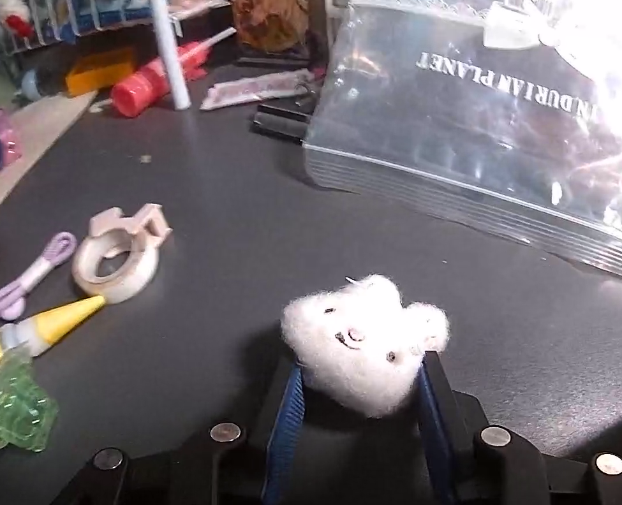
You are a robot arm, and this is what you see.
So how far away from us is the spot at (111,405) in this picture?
~130 mm
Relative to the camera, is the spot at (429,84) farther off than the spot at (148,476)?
Yes
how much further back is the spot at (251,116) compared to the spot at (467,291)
~108 mm
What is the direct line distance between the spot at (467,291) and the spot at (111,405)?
~149 mm
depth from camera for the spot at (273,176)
~209 mm
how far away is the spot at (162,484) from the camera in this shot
~68 mm
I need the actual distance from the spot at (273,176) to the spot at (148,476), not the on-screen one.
~166 mm
